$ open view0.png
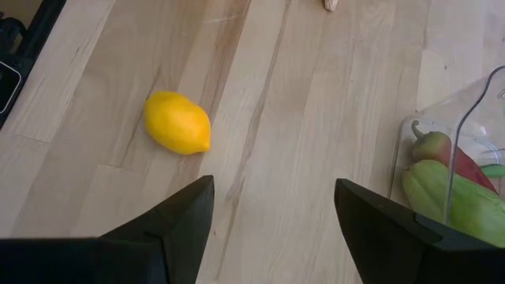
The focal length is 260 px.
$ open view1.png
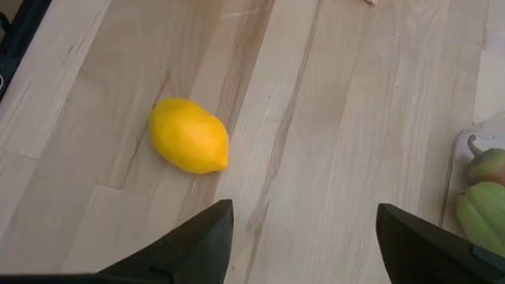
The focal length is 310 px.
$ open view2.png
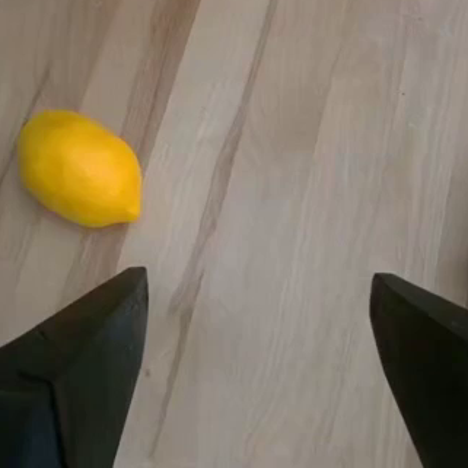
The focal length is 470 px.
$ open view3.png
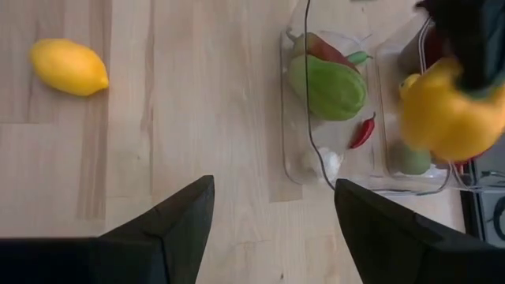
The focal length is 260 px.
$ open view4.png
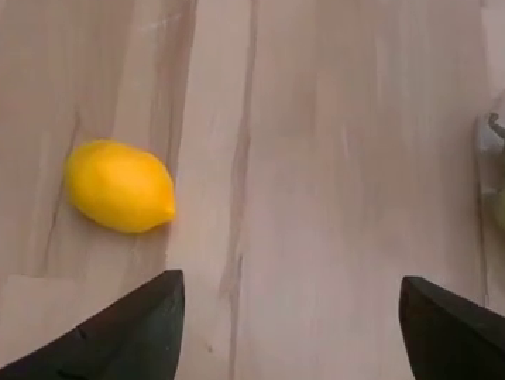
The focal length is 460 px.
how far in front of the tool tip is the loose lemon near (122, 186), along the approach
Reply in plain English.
5.8 inches from the fingertips.

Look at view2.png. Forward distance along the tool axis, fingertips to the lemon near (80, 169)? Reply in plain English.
I'd say 4.5 inches.

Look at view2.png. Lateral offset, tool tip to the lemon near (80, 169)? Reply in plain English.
My estimate is 3.0 inches to the left.

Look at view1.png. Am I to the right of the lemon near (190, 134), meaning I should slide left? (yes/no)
yes

